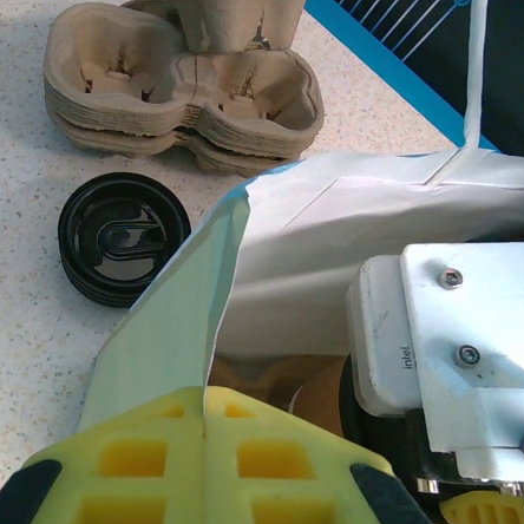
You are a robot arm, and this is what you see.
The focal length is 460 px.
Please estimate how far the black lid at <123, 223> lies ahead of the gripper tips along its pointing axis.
23.3 centimetres
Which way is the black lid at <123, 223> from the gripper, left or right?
left
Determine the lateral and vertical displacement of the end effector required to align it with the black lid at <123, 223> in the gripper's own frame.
5.9 centimetres left / 6.5 centimetres down
